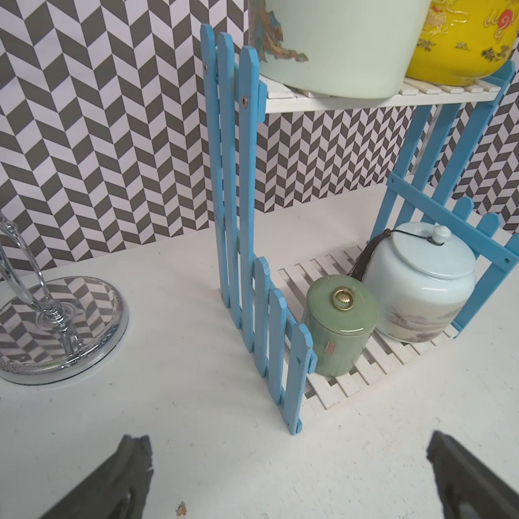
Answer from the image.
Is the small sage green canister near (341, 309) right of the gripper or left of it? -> right
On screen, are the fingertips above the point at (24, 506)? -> yes
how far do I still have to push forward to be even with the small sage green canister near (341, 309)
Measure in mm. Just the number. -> 203
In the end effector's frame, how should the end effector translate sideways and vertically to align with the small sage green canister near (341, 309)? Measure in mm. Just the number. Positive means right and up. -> [71, -81]
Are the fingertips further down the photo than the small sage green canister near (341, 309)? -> yes
